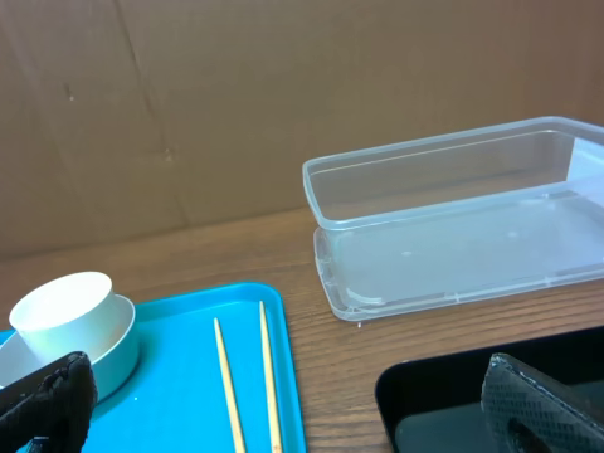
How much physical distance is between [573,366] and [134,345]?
340 millimetres

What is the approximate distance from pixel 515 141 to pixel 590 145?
7.7 cm

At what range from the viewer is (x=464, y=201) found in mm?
336

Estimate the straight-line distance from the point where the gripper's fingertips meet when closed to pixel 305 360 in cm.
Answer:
26.8

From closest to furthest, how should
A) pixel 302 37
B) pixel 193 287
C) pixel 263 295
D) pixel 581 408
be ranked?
pixel 581 408, pixel 263 295, pixel 193 287, pixel 302 37

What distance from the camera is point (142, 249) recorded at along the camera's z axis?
1.954 feet

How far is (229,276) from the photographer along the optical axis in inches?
19.38

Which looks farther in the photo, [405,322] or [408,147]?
[408,147]

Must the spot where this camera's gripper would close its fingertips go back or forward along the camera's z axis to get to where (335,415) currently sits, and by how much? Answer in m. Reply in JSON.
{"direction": "forward", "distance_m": 0.201}

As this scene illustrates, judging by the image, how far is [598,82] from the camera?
588 millimetres

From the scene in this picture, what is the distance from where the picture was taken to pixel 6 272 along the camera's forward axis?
60.2 cm

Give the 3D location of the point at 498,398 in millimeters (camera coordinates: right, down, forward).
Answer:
(43, 37, 90)

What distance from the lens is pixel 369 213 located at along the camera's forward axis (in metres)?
0.515

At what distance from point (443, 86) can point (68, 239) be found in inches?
24.11

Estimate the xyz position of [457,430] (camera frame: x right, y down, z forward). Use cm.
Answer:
(10.1, 13.3, 26.9)

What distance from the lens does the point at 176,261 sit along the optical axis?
21.67 inches

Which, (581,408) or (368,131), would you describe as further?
(368,131)

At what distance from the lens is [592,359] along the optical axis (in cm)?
28.1

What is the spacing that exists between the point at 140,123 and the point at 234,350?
0.361 m

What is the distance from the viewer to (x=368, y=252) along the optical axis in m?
0.357

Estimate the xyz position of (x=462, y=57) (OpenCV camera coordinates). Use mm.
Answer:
(216, -229, 556)

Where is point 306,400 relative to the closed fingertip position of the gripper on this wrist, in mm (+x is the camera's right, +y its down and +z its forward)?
(7, 99, 217)

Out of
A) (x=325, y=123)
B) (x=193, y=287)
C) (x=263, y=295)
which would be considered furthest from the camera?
(x=325, y=123)

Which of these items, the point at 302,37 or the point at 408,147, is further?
the point at 302,37

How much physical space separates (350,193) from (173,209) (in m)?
0.288

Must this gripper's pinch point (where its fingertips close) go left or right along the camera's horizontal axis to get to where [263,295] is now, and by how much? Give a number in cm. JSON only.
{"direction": "left", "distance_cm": 3.7}

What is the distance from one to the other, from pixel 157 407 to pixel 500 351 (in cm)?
25.9
